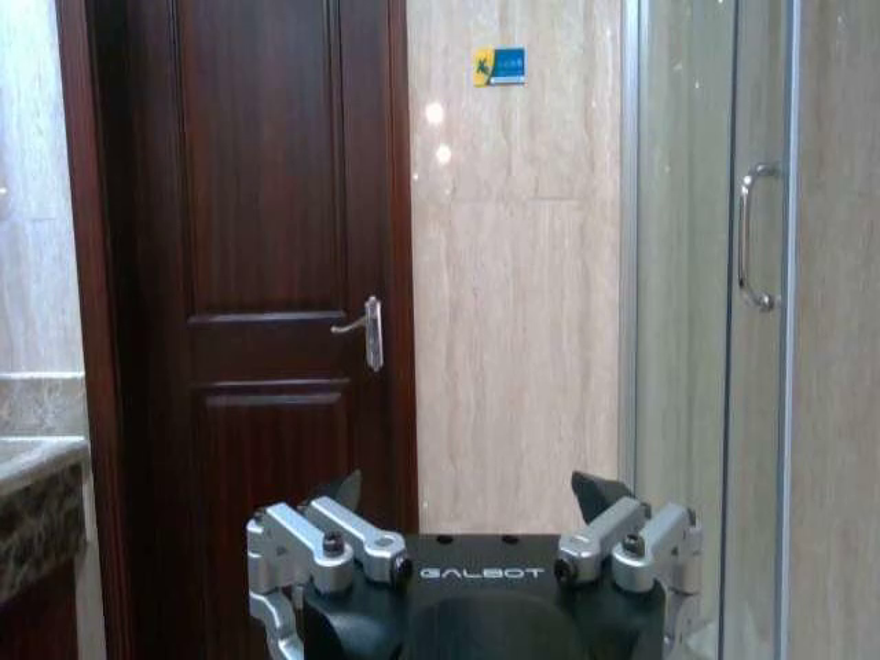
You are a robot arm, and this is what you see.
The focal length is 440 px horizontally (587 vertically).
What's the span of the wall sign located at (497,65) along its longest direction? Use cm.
11.9 cm
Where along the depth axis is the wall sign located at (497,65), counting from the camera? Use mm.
1067 mm
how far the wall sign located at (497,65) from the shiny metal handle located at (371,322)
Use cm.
57.2 cm
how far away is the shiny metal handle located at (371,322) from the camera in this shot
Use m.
1.176 m
